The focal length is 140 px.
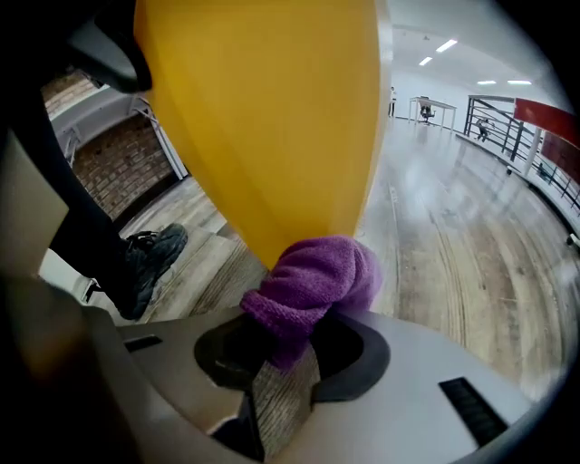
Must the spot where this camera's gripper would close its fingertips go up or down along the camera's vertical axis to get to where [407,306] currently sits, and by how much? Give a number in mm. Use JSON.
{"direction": "down", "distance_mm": 48}

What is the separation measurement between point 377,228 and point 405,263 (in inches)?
3.37

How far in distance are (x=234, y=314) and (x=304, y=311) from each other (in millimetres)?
42

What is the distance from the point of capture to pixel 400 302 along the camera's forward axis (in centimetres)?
14.9

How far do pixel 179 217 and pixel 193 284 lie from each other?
36.0 centimetres

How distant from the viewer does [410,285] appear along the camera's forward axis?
16.0 cm

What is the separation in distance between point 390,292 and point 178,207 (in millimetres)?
799

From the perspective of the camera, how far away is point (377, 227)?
24.8cm

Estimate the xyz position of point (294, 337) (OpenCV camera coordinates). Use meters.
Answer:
(0.001, 0.056, 0.063)

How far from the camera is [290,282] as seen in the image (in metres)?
0.080

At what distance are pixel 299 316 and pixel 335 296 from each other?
0.081 ft

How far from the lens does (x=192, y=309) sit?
0.628 feet

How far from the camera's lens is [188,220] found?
407 mm

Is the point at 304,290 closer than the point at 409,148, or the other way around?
the point at 304,290

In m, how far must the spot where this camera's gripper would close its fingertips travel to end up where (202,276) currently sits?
0.222

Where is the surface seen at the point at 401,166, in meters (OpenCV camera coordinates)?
(0.440, -0.271, 0.435)

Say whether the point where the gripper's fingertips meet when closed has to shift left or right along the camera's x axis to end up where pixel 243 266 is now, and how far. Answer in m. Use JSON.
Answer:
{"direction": "left", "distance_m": 0.085}

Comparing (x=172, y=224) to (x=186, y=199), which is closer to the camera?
(x=172, y=224)

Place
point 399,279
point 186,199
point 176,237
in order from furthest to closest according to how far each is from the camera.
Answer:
point 186,199
point 176,237
point 399,279

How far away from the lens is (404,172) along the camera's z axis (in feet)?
1.289

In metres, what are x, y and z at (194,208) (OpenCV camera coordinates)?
(-0.387, -0.095, 0.465)

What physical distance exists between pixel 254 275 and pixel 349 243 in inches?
7.14

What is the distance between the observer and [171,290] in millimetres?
225

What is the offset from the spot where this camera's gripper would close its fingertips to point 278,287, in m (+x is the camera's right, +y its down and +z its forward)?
(-0.002, -0.020, -0.027)

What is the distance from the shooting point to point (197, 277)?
0.239m

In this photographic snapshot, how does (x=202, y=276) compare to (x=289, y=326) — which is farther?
(x=202, y=276)

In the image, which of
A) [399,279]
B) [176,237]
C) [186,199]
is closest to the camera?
[399,279]
